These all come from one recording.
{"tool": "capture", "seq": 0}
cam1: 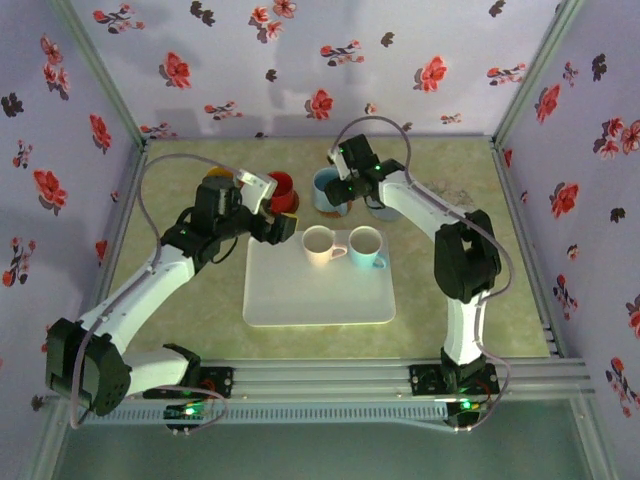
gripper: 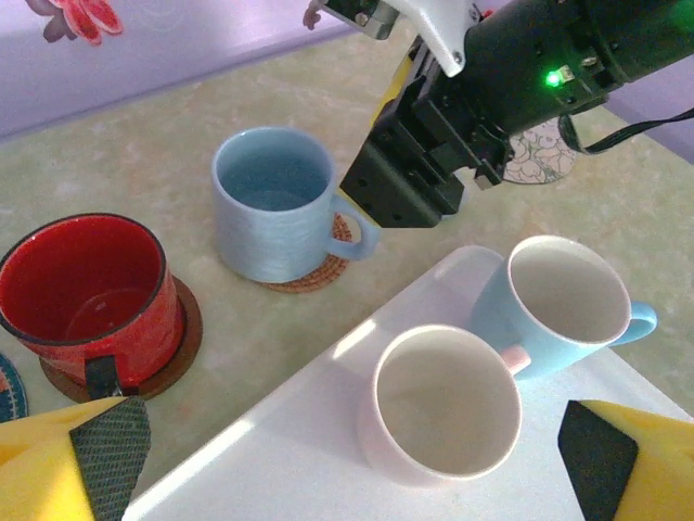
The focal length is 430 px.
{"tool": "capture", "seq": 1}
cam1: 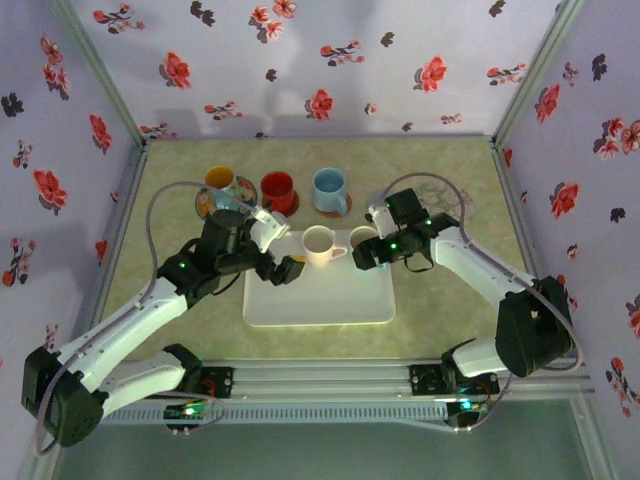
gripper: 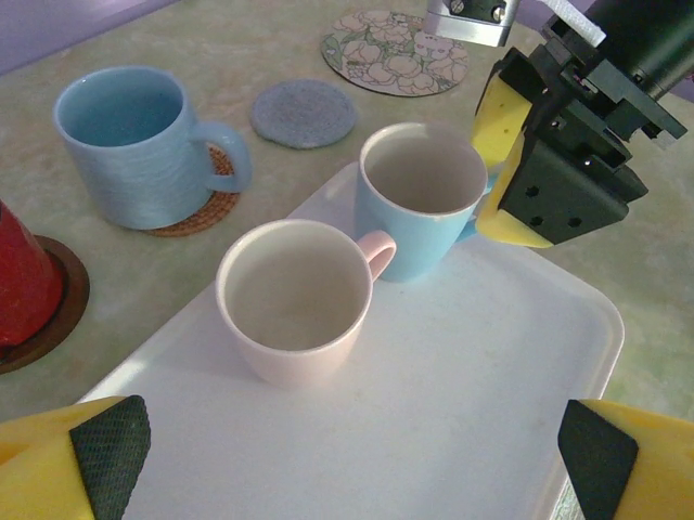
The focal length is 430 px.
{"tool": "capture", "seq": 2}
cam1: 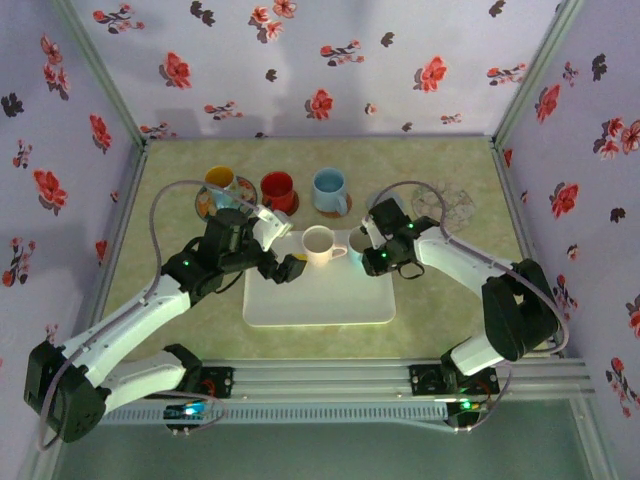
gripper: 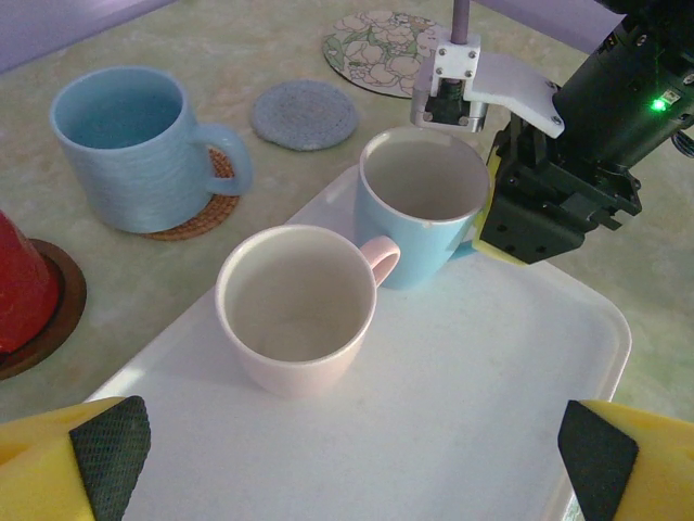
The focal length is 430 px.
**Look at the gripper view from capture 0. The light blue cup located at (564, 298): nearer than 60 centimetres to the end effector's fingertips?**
Yes.

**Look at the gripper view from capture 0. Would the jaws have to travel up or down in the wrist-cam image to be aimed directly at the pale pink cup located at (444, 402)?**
Down.

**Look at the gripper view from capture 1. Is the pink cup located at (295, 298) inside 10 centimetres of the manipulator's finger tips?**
No.

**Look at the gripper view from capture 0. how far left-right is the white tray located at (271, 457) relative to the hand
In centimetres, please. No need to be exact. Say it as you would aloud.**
Five centimetres left.

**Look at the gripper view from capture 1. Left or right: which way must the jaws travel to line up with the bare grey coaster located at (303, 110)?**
Left.

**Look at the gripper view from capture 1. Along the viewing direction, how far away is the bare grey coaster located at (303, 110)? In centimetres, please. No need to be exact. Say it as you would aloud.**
Forty-four centimetres.

